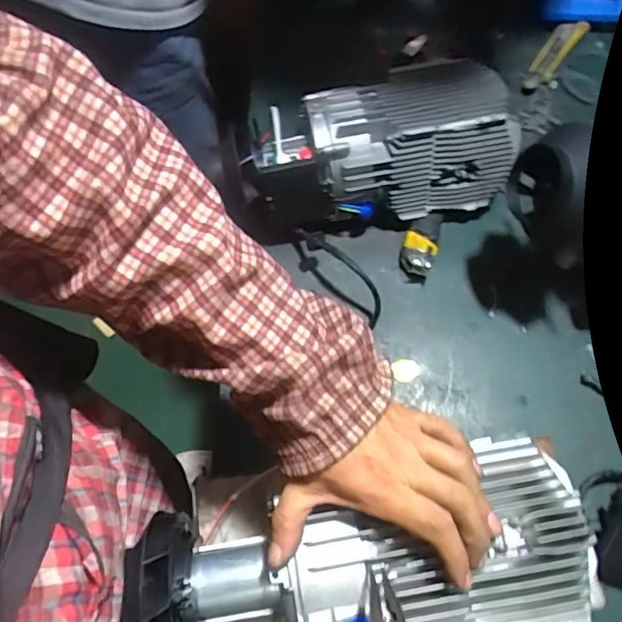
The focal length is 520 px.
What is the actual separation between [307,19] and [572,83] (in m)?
0.395

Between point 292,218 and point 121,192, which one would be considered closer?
point 121,192

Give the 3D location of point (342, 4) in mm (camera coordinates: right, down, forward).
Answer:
(47, -460, 789)

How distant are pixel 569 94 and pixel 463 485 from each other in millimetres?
606

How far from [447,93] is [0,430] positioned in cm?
50.5

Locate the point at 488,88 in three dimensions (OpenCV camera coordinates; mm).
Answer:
(185, -232, 548)

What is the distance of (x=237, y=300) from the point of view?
29.5 centimetres

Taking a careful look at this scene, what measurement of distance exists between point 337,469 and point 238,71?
2.278 feet

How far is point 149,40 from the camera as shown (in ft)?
1.963

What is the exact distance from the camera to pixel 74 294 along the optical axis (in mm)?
276

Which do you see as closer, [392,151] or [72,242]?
[72,242]

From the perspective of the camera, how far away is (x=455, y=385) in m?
0.554

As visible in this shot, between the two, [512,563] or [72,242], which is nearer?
[72,242]

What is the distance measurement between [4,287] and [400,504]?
26.1cm

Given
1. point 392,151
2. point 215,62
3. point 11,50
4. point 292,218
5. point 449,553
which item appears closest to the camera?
point 11,50

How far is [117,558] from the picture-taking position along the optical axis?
31.2 cm

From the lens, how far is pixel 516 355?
565 mm

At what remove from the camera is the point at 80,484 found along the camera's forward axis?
0.307 metres

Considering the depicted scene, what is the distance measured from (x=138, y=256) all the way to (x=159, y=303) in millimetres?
32

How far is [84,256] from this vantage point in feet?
0.890

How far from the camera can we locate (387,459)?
32.9 cm

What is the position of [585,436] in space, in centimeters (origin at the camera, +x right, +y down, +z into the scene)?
(27.2, 12.5, 52.0)

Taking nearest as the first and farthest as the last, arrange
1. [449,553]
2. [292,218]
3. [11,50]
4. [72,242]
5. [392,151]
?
[11,50]
[72,242]
[449,553]
[392,151]
[292,218]
